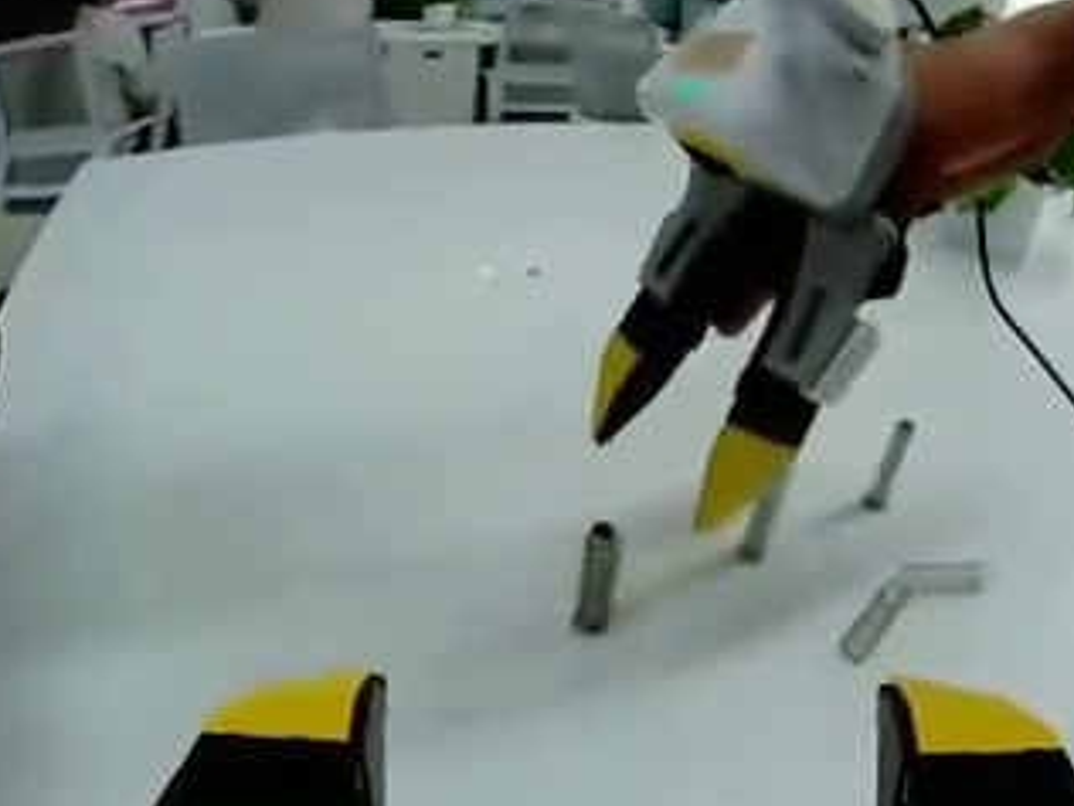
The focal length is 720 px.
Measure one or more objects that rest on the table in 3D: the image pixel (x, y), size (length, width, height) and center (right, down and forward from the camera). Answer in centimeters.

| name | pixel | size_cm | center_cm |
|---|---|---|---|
| small metal cylinder | [603, 549] | [1.5, 0.7, 5.6] | [2.3, 7.9, 29.8] |

